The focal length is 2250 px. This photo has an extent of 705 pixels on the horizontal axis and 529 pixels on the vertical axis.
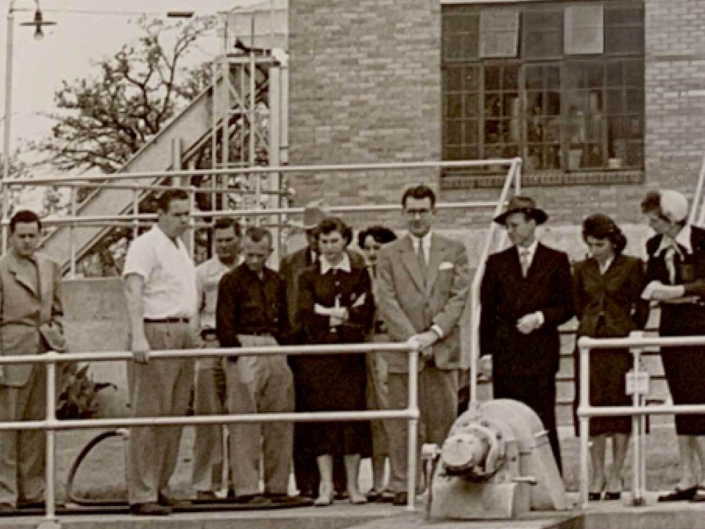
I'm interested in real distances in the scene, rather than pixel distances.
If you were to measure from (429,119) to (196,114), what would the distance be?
717 cm

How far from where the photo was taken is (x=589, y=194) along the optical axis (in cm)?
2422

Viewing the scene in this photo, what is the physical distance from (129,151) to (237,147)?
17127 millimetres

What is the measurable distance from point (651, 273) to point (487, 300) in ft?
3.37

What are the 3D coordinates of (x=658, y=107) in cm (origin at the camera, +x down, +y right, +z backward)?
(-168, 328, -2419)

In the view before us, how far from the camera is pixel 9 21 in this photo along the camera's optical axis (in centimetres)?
4096

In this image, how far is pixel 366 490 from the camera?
14964 mm

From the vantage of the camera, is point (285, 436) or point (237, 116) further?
point (237, 116)

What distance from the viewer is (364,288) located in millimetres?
14253

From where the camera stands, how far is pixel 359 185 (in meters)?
24.5

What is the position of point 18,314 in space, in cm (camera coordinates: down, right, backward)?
(32, -216, -1448)

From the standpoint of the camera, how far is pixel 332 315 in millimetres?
14155

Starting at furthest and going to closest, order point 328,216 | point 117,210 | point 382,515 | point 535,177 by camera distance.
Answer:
point 117,210, point 535,177, point 328,216, point 382,515

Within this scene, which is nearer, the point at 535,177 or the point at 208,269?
the point at 208,269

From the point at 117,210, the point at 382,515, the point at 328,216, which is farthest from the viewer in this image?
the point at 117,210

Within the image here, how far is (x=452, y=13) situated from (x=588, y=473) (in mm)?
12387

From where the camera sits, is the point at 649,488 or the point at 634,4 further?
the point at 634,4

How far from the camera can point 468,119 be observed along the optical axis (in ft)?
80.3

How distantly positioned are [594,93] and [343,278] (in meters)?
10.7

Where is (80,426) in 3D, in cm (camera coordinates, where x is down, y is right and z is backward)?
(95, -159, -1313)

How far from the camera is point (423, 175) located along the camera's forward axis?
2437 centimetres

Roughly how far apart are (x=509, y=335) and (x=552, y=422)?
0.60m

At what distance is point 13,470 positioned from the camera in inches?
569
